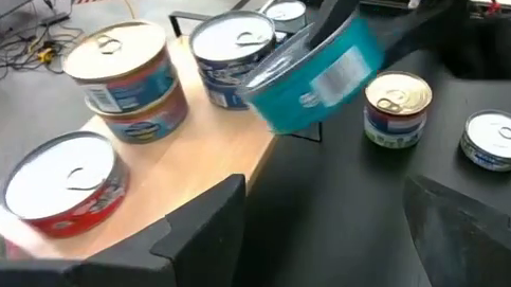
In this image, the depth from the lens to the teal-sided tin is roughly 17cm.
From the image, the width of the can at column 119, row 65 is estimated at 7cm.
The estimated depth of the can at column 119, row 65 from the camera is 28cm.
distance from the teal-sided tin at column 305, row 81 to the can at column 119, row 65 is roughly 18cm
